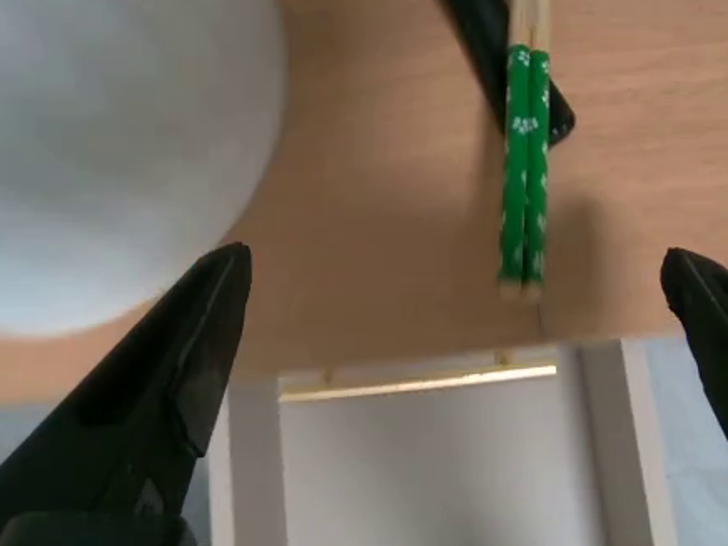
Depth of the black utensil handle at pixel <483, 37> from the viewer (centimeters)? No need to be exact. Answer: 18 centimeters
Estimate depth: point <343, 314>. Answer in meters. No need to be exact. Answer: 0.17 meters
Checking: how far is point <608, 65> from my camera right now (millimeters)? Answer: 171 millimeters
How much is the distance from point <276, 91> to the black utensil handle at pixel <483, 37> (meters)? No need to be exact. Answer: 0.07 meters
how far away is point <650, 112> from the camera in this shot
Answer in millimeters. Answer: 165 millimeters
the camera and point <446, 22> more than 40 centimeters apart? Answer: No
